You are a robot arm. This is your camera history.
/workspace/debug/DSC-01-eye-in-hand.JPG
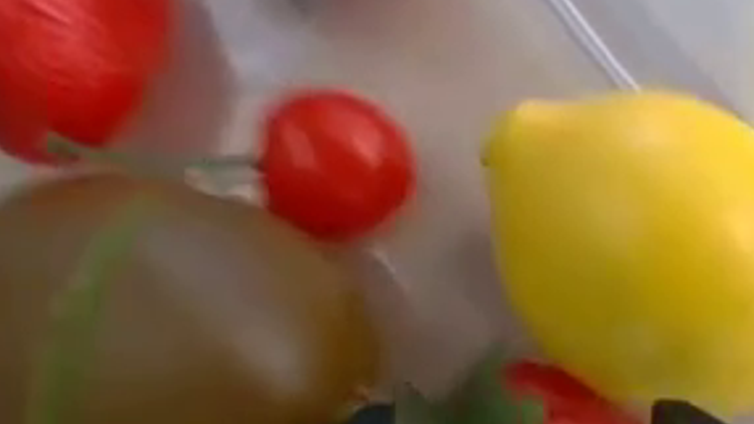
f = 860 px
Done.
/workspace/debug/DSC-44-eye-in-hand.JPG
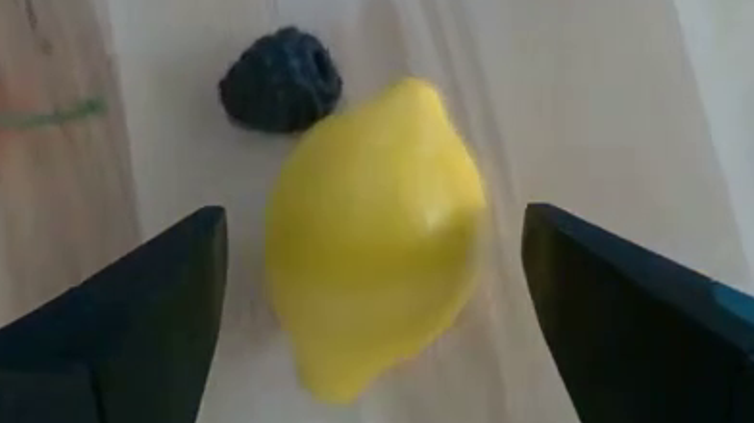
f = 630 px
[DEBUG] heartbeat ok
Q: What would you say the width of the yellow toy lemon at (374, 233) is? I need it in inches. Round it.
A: 2
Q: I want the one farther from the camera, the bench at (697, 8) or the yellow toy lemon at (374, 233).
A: bench
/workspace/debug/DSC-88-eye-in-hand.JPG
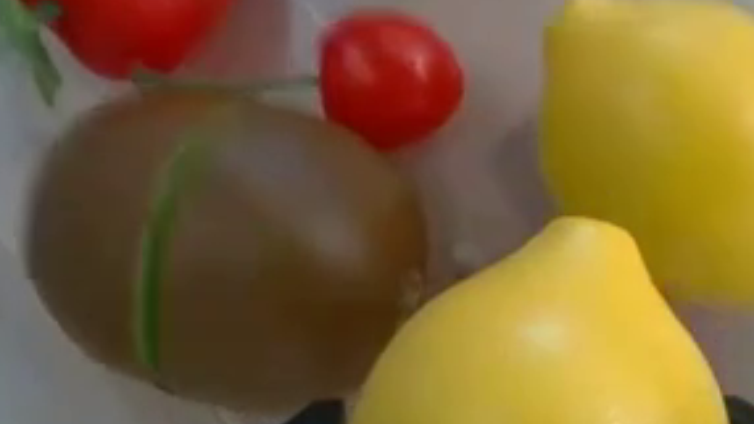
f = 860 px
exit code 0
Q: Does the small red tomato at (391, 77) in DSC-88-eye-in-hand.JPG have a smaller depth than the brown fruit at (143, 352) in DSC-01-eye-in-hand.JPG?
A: No
